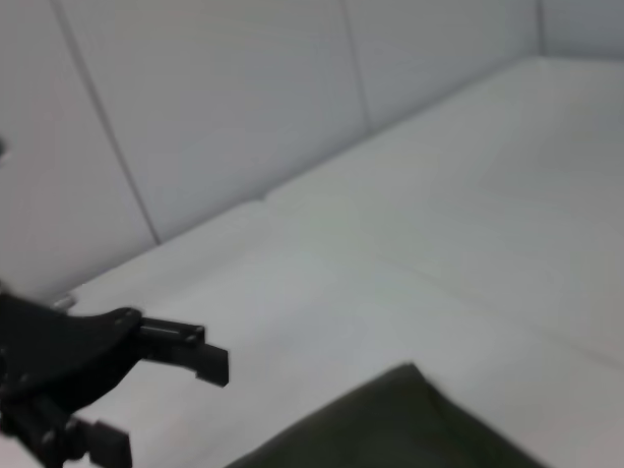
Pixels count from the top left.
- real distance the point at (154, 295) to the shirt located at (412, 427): 398 mm
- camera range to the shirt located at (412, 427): 451 mm
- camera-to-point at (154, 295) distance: 743 mm
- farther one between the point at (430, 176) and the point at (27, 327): the point at (430, 176)
